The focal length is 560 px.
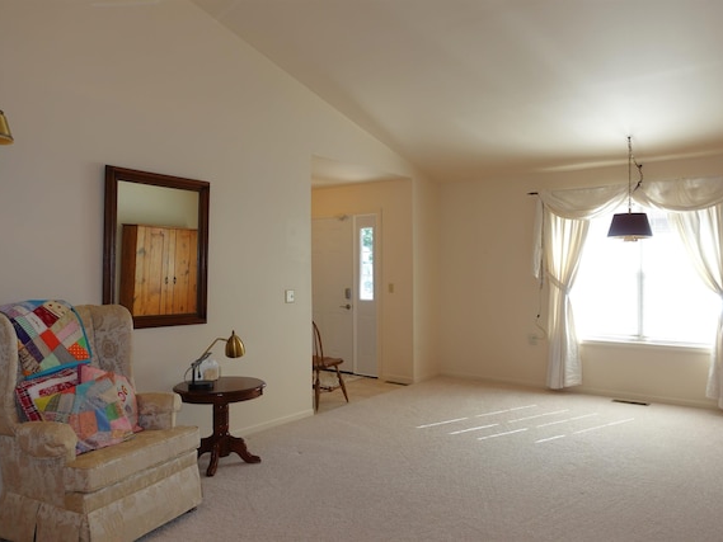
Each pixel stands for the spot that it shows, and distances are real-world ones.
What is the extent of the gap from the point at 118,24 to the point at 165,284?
1.79 m

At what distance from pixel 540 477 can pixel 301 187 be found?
310cm

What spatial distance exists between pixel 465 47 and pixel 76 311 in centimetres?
326

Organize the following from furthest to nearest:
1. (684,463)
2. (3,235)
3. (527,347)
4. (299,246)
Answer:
(527,347)
(299,246)
(684,463)
(3,235)

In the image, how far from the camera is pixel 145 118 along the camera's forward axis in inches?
154

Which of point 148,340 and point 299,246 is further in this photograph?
point 299,246

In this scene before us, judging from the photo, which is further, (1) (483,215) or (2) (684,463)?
(1) (483,215)

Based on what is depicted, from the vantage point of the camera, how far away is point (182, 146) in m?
4.14

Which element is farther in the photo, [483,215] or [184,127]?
[483,215]

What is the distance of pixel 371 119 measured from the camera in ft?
18.3

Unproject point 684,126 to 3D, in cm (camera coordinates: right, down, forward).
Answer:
(281, -126, 488)

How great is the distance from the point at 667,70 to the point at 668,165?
5.61ft

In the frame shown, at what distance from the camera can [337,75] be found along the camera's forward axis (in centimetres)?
484

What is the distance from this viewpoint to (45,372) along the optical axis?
289cm

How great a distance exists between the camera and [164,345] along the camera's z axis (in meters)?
4.01

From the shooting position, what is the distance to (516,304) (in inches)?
256

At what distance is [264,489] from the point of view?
3.44 m

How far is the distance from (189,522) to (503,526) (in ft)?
5.46

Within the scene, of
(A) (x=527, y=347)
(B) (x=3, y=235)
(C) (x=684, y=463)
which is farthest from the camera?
(A) (x=527, y=347)

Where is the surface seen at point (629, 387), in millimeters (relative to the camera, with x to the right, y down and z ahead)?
(2765, 1206, 5783)

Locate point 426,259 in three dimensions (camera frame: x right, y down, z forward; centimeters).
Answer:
(79, -14, 685)

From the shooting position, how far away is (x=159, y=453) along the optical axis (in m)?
2.88

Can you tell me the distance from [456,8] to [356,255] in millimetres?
3688
